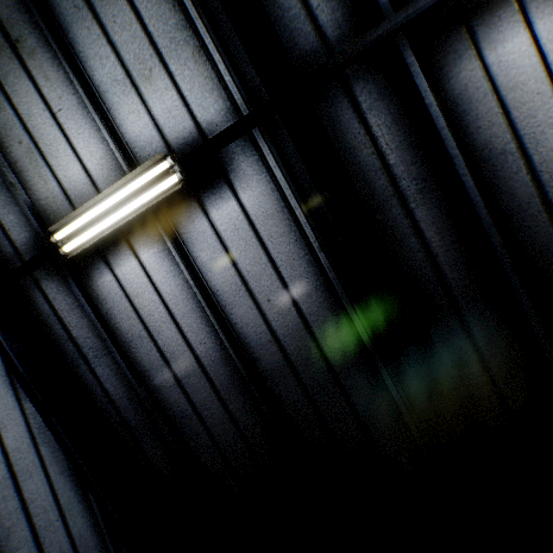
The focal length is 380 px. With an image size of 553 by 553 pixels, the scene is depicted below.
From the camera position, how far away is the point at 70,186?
4356 mm

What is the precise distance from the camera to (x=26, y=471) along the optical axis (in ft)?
13.5

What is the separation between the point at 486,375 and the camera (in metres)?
4.12

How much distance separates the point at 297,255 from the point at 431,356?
162 centimetres

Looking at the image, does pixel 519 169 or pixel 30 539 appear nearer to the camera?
pixel 519 169

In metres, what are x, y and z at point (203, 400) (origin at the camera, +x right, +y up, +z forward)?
(-0.93, -1.57, 4.77)

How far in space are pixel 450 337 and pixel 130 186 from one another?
3.63 metres

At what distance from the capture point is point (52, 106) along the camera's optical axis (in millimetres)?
4159

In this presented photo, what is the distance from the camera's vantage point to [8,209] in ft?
15.0

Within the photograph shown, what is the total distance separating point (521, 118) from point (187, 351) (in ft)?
13.7

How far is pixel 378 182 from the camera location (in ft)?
12.5

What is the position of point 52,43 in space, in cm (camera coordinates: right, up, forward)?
(-238, 246, 388)

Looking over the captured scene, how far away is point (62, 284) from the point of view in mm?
4705

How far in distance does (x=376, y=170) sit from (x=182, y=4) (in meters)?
2.52

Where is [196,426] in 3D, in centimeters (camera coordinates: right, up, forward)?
(-105, -195, 489)

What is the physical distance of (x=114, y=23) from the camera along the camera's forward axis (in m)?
3.84

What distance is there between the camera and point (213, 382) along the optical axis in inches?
184

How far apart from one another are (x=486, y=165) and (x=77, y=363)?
5.28m

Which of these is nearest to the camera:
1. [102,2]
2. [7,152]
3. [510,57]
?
[510,57]

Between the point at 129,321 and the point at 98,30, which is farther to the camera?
the point at 129,321

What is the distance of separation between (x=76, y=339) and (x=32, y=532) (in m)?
2.12

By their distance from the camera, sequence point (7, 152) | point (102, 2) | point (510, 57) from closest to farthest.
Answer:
point (510, 57)
point (102, 2)
point (7, 152)

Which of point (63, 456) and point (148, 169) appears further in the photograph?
point (63, 456)
